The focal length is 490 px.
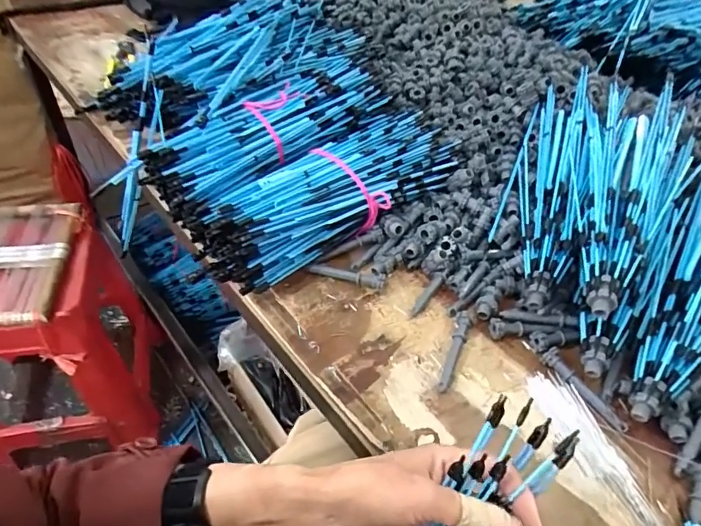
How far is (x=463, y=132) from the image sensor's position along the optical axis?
729mm

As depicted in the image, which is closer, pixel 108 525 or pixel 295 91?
pixel 108 525

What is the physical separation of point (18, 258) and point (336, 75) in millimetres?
718

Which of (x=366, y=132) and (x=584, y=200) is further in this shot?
(x=366, y=132)

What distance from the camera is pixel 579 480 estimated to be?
44.8 centimetres

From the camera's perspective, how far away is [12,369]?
4.438 feet

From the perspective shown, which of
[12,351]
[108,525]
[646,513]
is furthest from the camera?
[12,351]

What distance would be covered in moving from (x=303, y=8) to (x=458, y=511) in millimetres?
705

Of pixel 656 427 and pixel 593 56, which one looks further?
pixel 593 56

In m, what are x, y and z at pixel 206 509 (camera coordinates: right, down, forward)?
(-0.099, 0.169, 0.329)

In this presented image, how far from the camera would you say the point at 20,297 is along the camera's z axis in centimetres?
90.3

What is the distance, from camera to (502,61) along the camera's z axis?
797 mm

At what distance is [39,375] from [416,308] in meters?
1.28

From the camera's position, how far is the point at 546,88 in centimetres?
74.6

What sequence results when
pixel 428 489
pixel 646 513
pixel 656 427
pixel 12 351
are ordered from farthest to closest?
pixel 12 351, pixel 656 427, pixel 646 513, pixel 428 489

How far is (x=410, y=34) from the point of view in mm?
847

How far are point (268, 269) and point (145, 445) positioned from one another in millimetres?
230

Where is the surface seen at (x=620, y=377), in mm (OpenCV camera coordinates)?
(269, 115, 510)

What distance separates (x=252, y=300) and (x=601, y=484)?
374mm

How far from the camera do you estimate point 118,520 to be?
33.0 cm

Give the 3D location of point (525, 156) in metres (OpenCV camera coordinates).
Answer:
(0.235, -0.144, 0.680)

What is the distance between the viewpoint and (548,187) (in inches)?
24.28

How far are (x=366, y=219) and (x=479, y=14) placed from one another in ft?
1.70
